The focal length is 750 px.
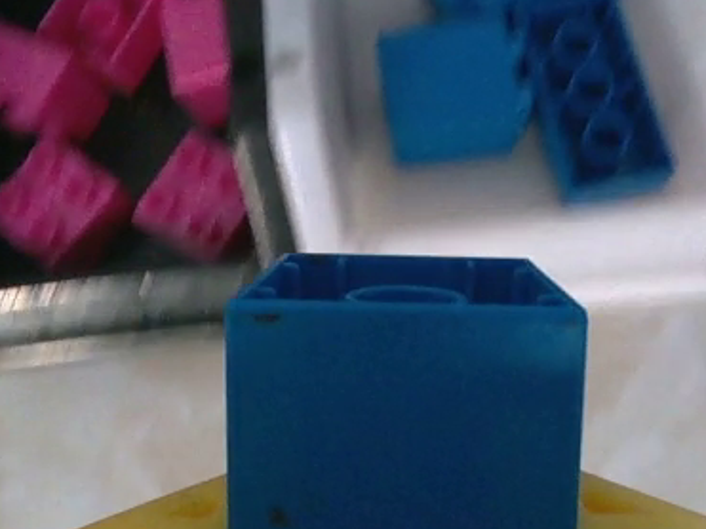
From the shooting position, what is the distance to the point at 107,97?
25.9 cm

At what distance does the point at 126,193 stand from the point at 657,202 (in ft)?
0.541

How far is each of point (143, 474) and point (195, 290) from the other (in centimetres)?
7.0

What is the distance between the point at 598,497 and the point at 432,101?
5.87 inches

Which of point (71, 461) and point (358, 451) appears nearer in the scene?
point (358, 451)

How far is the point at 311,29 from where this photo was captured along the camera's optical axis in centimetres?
17.6

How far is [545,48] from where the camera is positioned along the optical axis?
0.750 feet

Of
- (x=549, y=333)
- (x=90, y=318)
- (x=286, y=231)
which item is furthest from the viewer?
(x=90, y=318)

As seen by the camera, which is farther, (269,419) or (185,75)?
(185,75)

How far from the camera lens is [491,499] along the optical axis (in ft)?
0.213

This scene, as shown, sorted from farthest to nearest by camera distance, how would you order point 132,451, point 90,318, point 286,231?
point 132,451, point 90,318, point 286,231

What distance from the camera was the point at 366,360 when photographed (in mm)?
64

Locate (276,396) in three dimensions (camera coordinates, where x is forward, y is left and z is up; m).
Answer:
(0.064, 0.006, -0.011)

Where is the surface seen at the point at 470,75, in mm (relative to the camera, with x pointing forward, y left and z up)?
(213, -34, 55)

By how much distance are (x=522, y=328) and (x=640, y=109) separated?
0.177 meters

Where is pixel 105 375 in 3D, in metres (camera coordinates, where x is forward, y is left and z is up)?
(0.245, 0.079, -0.036)

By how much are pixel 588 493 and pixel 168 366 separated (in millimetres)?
180

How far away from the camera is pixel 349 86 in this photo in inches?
9.81

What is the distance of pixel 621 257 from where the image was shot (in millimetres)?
192

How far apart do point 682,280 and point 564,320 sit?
5.92 inches

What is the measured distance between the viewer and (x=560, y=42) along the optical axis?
0.226 metres

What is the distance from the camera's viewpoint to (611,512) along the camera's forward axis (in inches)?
3.13

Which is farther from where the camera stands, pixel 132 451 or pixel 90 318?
pixel 132 451
